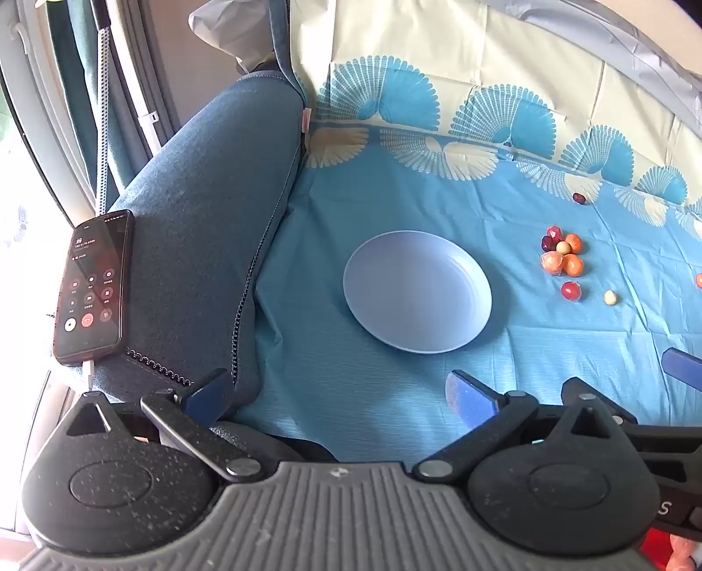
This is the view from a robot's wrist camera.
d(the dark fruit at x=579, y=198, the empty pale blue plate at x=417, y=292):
49.5 cm.
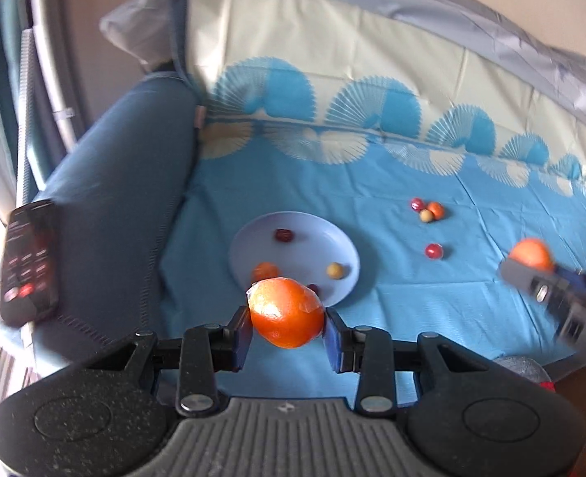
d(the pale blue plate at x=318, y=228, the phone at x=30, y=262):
44.1 cm.
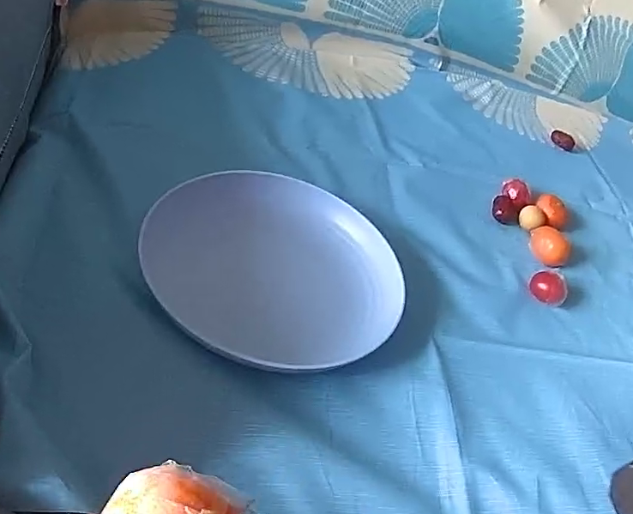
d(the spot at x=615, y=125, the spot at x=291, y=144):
53.3 cm.
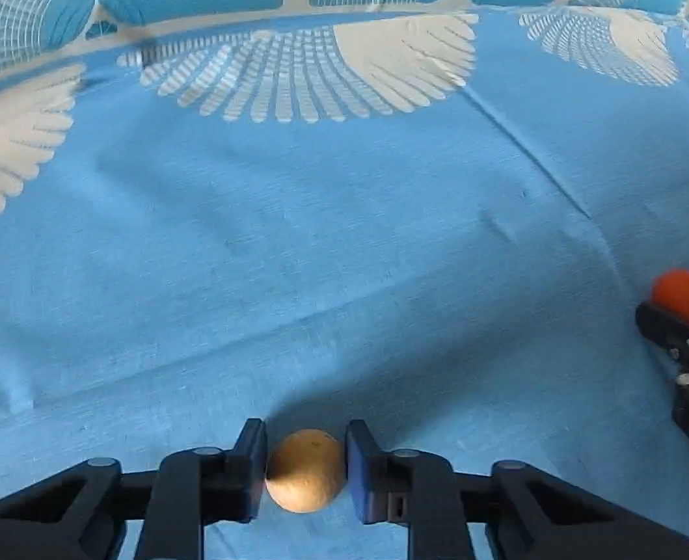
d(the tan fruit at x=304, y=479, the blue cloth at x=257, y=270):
10.0 cm.
